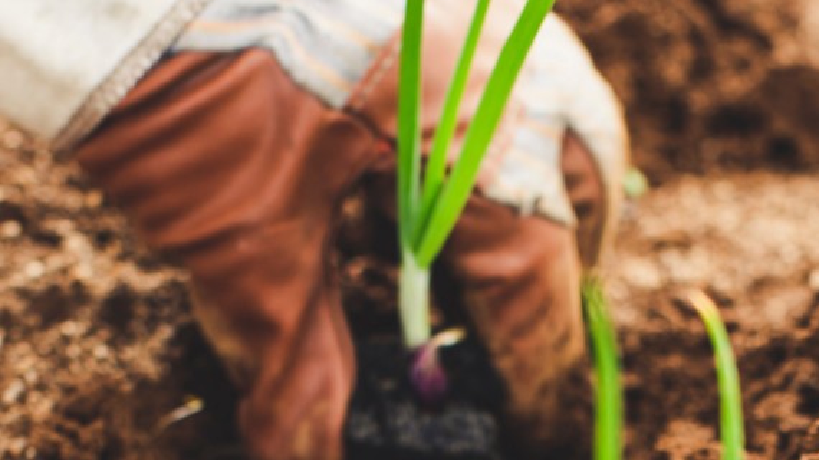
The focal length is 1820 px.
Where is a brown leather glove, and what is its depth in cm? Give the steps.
Pixel: (306, 154)
Opposite edges: (142, 81), (578, 309)
Size in the image = √((578 − 142)² + (309 − 81)²) = 492 px
Real size ≈ 15.4 cm
Distance = focal length × real size ÷ size in the image = 1820 × 15.4 ÷ 492 = 57.0 cm
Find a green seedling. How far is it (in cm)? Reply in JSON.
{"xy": [730, 457], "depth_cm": 48.1}
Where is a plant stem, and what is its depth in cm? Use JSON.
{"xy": [604, 449], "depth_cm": 49.1}
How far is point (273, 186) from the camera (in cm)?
55.2
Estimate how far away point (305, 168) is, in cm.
55.7
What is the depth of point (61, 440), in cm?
60.0
